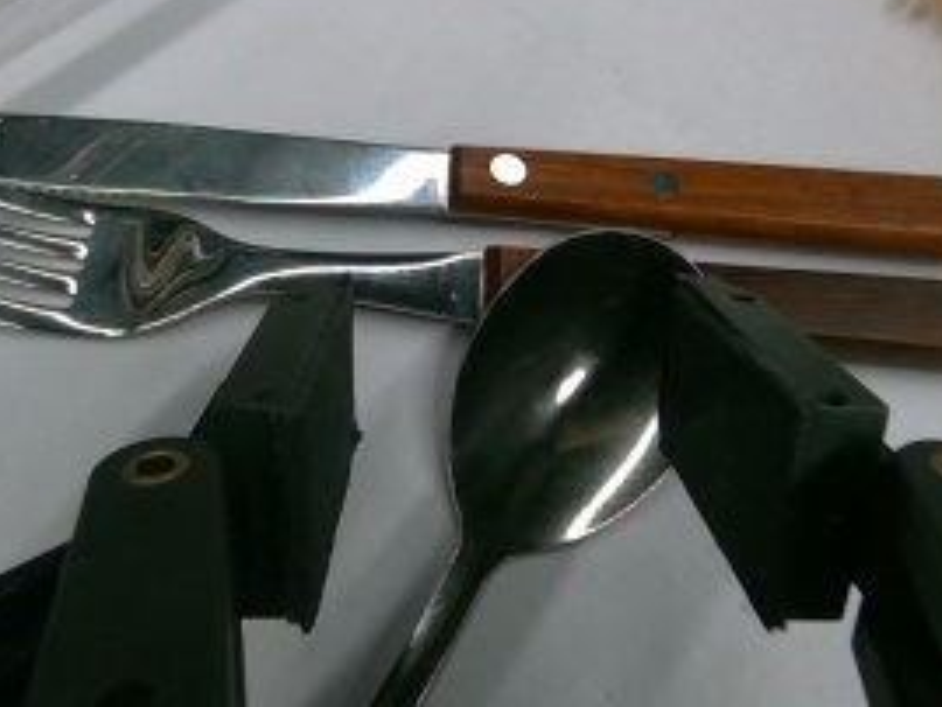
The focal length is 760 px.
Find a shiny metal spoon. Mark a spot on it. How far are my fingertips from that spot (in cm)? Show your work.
Where the fingertips would meet: at (509, 337), depth ≈ 11.4 cm
Shiny metal spoon: at (555, 460), depth ≈ 10.1 cm
Ahead = object depth - fingertip depth = 10.1 - 11.4 = -1.3 cm
Right of the fingertips ≈ 0.5 cm
Down from the fingertips ≈ 1.6 cm
Distance = √(ahead² + right² + down²) = √((-1.3)² + 0.5² + 1.6²) = 2.1 cm
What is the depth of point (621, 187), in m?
0.132
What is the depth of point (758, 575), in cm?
7.4
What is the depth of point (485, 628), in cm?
10.8
